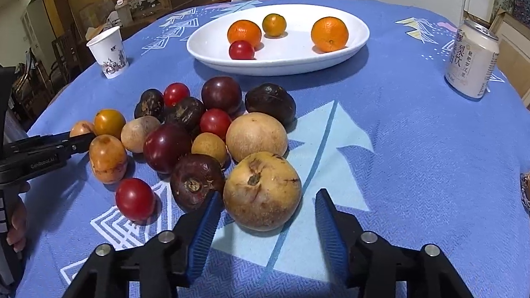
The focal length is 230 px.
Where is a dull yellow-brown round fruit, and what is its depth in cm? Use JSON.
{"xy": [262, 192], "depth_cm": 11.6}
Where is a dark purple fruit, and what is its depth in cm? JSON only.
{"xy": [197, 174], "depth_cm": 13.7}
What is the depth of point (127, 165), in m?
0.169
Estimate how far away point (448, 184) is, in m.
0.133
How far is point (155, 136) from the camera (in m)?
0.154
